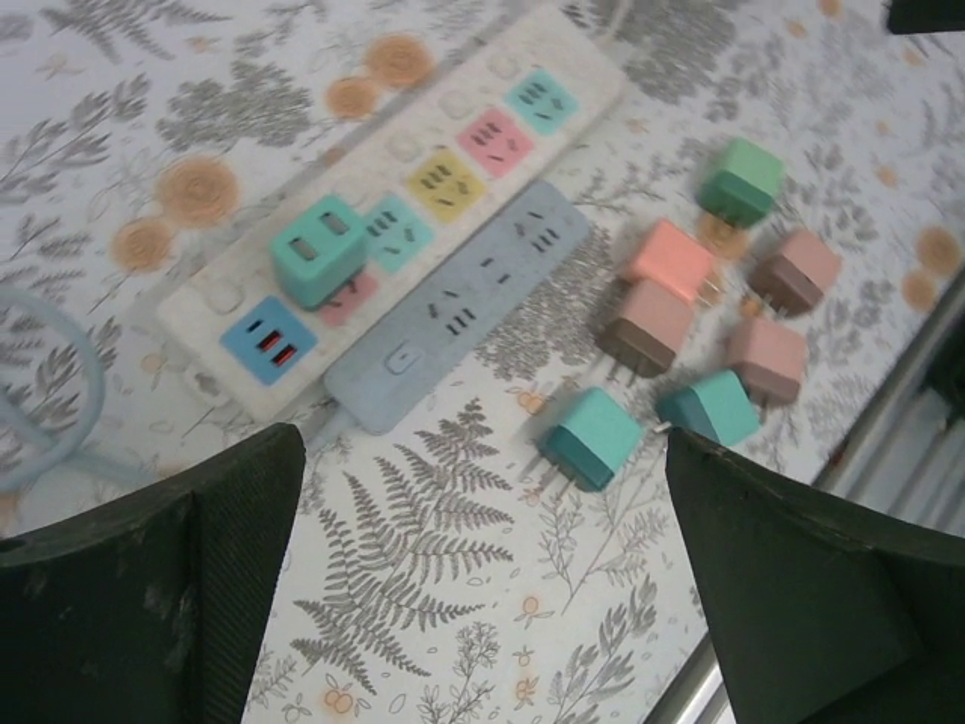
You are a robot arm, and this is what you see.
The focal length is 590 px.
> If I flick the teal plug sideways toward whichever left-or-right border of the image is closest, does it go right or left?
left
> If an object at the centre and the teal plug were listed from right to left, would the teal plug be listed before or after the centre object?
after
